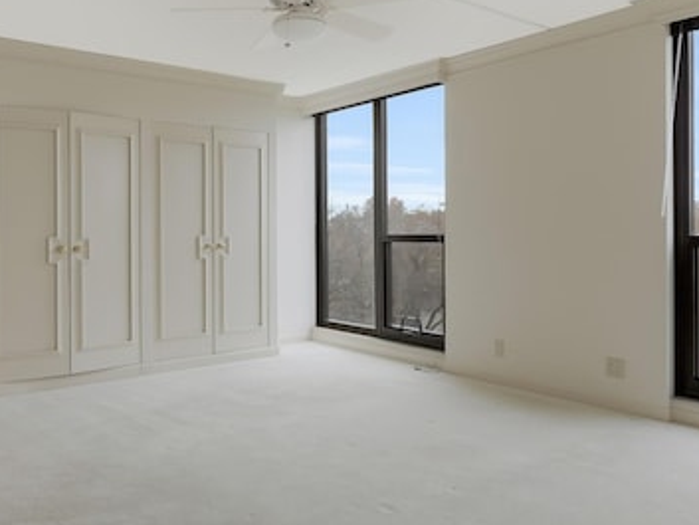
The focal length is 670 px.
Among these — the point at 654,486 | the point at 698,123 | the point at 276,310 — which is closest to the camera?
the point at 654,486

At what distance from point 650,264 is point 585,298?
0.47 m

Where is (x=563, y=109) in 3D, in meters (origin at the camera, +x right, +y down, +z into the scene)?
(1.38, -1.00, 4.43)

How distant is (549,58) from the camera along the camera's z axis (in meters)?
4.49

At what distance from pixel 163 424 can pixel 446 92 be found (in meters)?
3.24

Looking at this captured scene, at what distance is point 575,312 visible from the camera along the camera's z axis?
14.5 feet

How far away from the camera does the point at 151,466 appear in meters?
3.06

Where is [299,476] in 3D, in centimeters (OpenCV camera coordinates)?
(-23, 94, 297)

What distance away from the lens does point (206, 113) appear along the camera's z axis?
5297 millimetres

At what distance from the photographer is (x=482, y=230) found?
16.4 feet

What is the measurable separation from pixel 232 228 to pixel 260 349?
1073 millimetres

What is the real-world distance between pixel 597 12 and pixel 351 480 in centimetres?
324

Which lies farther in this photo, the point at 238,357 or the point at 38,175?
the point at 238,357

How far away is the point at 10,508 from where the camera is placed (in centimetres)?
257

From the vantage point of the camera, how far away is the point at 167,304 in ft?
16.7

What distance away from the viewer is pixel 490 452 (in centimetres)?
335

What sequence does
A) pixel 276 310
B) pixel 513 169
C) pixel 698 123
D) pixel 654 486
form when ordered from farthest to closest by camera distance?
pixel 276 310, pixel 513 169, pixel 698 123, pixel 654 486

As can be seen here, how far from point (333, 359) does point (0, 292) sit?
267cm

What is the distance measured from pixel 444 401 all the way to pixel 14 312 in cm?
292

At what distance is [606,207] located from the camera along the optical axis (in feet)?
13.9

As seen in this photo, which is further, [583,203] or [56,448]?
[583,203]

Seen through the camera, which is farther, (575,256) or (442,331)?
(442,331)

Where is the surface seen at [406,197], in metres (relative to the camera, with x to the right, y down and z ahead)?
(0.49, -0.57, 5.83)
